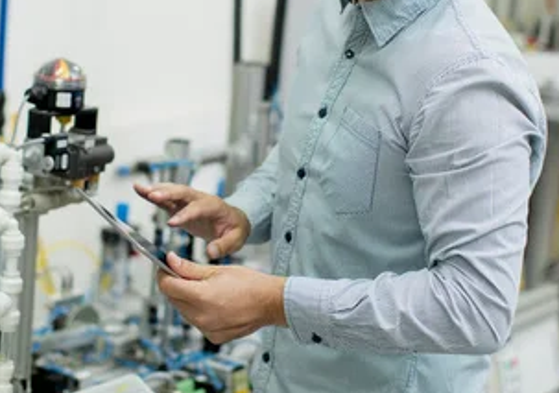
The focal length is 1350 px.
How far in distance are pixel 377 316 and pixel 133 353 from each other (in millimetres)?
1057

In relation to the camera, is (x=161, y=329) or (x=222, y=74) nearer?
(x=161, y=329)

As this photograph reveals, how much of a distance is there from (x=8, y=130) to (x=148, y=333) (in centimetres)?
66

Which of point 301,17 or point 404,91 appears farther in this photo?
point 301,17

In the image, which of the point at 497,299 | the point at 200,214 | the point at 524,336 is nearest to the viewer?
the point at 497,299

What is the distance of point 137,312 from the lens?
2817 mm

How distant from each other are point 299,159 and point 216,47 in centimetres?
181

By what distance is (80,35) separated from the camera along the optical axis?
10.4 ft

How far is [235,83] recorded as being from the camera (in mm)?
2966

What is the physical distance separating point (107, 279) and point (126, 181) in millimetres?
435

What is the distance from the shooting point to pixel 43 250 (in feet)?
10.2

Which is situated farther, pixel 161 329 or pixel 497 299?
pixel 161 329

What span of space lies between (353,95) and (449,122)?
0.66 feet

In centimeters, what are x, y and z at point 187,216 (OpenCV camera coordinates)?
(-13, 3, 192)

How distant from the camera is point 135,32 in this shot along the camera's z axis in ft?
10.9

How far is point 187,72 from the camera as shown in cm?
354

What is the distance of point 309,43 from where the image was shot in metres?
1.99

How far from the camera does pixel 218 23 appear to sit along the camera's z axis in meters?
3.61

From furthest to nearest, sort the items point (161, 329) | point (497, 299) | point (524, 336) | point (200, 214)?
point (524, 336) → point (161, 329) → point (200, 214) → point (497, 299)

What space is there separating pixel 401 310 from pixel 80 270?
5.78 ft

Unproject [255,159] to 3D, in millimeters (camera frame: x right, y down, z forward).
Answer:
(-52, -81, 2943)

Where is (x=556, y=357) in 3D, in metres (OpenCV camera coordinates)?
(0.69, 0.40, 3.40)

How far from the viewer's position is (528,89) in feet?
5.54
